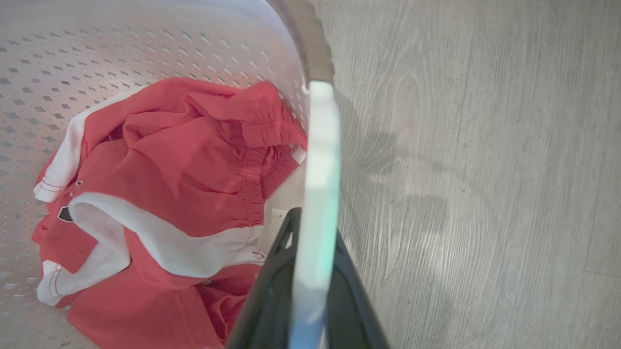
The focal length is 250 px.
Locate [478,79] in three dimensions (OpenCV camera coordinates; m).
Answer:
(0.218, -0.124, 0.327)

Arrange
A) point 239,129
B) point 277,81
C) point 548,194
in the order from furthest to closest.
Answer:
point 548,194
point 239,129
point 277,81

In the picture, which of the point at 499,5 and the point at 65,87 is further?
the point at 499,5

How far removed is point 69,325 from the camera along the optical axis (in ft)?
0.560

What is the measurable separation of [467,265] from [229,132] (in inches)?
12.72

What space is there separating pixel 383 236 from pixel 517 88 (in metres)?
0.258

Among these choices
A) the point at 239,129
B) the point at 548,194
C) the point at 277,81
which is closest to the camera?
the point at 277,81

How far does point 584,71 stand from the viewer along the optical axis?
313 mm

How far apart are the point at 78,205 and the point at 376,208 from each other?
0.293 metres

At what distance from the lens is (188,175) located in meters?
0.174

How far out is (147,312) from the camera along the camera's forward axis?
16.2 cm

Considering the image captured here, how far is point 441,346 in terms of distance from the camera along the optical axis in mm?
312

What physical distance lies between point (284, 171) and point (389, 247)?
0.198m

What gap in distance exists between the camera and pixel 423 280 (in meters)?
0.322

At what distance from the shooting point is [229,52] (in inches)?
6.30

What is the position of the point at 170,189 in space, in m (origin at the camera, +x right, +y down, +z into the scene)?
(-0.093, 0.010, 0.165)

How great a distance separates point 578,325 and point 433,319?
0.594 ft

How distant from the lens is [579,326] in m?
0.300

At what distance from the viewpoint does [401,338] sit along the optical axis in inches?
12.45

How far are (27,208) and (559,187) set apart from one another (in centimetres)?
56.7

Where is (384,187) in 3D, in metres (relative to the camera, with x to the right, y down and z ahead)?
(0.096, 0.017, 0.333)

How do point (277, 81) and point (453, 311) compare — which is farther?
point (453, 311)
